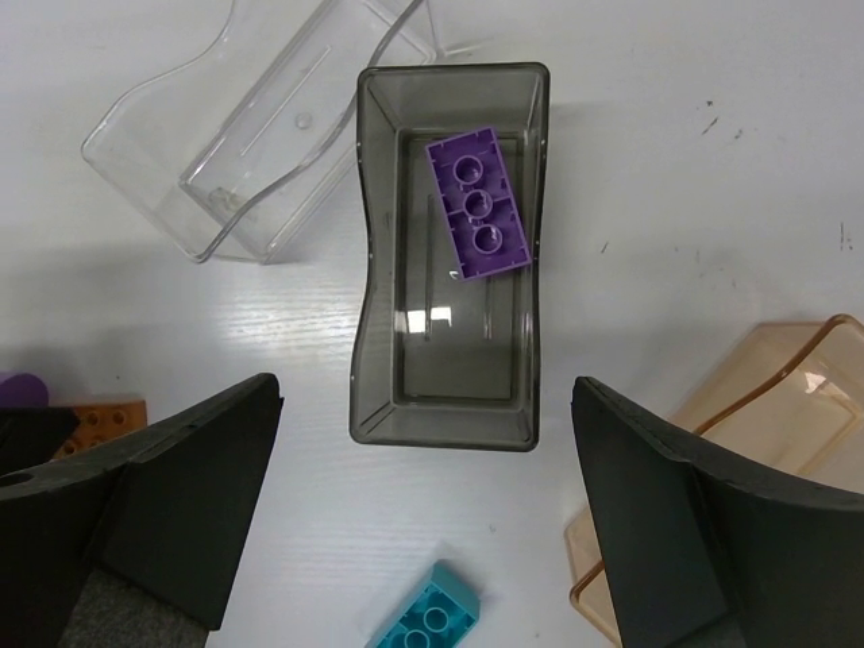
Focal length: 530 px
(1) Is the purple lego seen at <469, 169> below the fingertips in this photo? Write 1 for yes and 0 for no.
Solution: 0.
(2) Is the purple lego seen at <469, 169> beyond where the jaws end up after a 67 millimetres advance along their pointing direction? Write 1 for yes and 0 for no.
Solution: 1
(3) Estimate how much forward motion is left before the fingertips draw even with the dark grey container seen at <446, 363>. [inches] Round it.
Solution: The approach-axis offset between the TCP and the dark grey container seen at <446, 363> is 3 inches.
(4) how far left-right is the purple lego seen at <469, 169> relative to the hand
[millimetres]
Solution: The lateral offset of the purple lego seen at <469, 169> from the gripper fingertips is 16 millimetres to the right.
